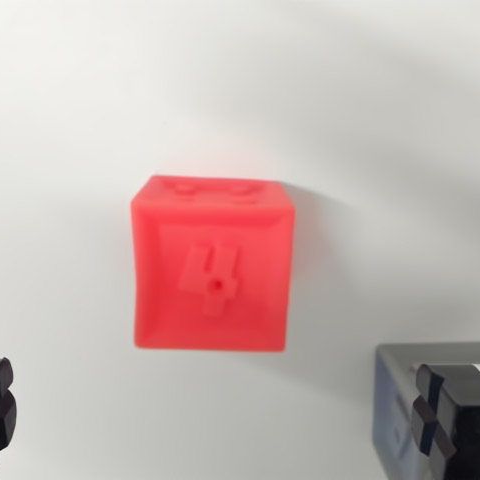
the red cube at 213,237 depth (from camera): 0.170 m
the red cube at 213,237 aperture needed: 0.052 m
